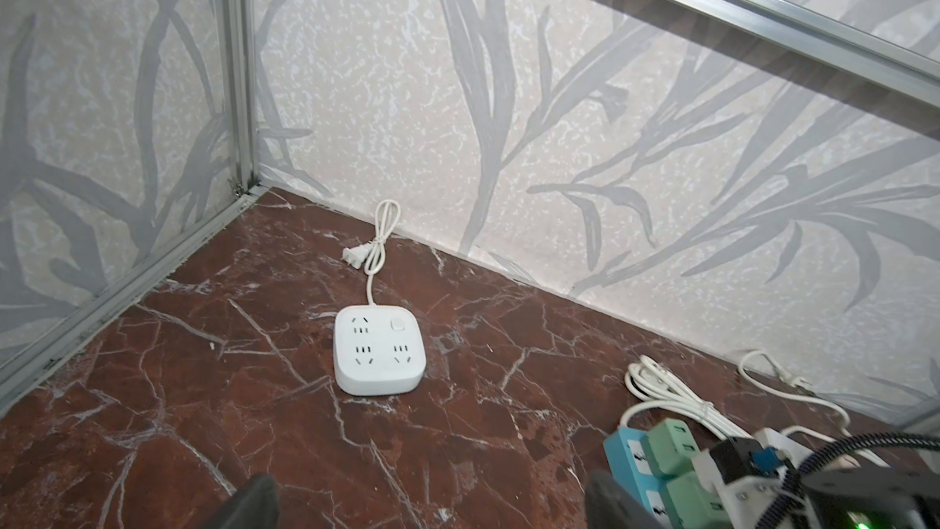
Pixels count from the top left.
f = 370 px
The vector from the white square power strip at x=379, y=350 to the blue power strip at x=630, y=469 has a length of 29 cm.
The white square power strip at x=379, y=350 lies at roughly 40 cm from the camera.
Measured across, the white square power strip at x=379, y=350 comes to 10 cm.
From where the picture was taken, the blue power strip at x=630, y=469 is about 39 cm away.
